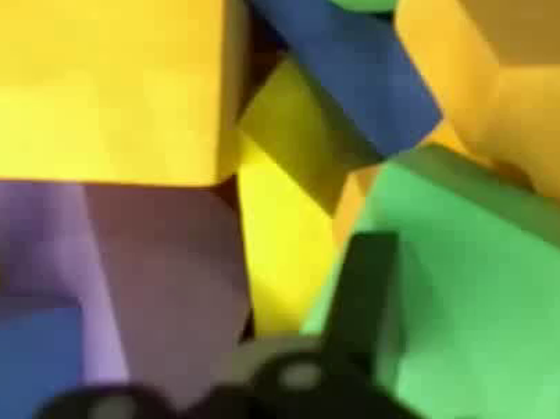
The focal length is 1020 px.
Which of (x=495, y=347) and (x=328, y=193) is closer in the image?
(x=495, y=347)

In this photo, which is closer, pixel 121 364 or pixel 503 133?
pixel 503 133

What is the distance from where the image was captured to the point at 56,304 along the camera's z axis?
0.237 meters

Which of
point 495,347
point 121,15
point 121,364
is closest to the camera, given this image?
point 495,347

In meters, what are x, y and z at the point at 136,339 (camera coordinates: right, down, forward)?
(-0.030, 0.028, 0.236)

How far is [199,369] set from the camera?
0.800 feet

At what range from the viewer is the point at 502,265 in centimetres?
15.1

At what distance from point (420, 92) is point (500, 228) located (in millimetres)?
84

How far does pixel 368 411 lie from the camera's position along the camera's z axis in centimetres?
10.8

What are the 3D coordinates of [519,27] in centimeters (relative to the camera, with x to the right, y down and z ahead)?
(4.1, -3.1, 17.0)

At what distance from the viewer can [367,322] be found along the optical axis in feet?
0.420

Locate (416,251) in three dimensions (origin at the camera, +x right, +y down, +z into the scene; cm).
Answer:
(2.1, 0.7, 15.6)

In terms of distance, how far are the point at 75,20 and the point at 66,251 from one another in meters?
0.065

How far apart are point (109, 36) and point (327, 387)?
10.3cm

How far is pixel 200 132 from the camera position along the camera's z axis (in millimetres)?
198

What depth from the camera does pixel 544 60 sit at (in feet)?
0.533

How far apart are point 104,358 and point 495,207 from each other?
112mm

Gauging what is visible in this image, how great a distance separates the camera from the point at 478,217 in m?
0.151

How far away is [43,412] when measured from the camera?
0.113m

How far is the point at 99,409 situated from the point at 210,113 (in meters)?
0.095

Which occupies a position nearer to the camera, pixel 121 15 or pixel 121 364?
pixel 121 15

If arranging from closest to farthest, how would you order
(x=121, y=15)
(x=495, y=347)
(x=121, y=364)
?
(x=495, y=347) < (x=121, y=15) < (x=121, y=364)

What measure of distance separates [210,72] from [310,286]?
71 mm
